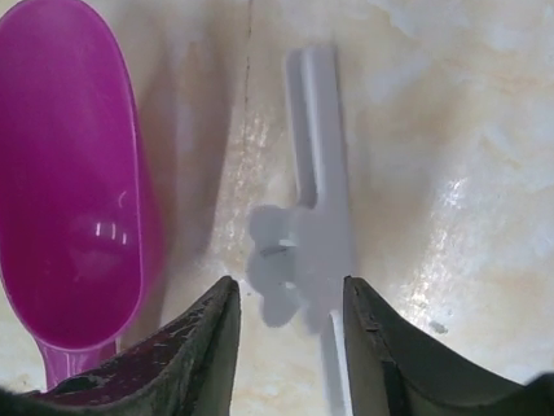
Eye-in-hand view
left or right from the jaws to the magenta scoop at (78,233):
Left
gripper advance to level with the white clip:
0.040 metres
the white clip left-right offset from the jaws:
Right 0.002 metres
